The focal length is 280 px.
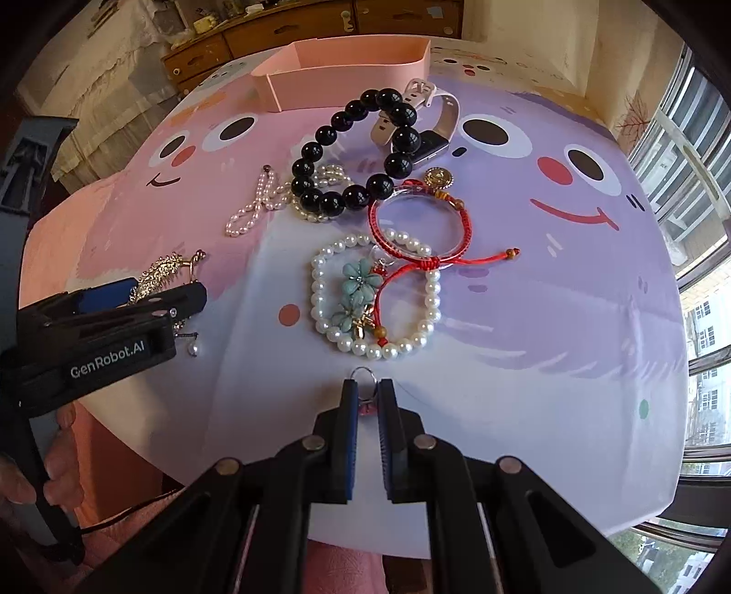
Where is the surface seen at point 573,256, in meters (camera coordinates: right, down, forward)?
(0.134, -0.038, 0.142)

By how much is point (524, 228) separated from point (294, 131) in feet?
0.679

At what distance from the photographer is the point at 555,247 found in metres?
0.145

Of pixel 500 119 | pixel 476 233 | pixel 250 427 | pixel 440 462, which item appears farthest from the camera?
pixel 500 119

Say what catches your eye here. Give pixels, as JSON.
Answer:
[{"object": "round black bead bracelet", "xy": [356, 155]}]

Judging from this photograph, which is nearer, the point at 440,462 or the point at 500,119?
the point at 440,462

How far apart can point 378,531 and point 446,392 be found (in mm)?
80

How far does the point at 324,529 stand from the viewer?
0.364ft

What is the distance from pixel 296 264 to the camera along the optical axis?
15.9 centimetres

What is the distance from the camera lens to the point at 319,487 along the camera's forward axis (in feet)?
0.204

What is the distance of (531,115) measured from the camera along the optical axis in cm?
19.4

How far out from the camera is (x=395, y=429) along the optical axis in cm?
8.0

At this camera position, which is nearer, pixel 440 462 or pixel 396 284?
pixel 440 462

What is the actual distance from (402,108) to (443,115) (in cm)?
6.4

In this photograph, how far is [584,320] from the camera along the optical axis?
0.129 metres

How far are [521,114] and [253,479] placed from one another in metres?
0.335

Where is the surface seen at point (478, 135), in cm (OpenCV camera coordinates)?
(9.3, -15.0, 18.4)

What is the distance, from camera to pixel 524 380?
0.124 metres
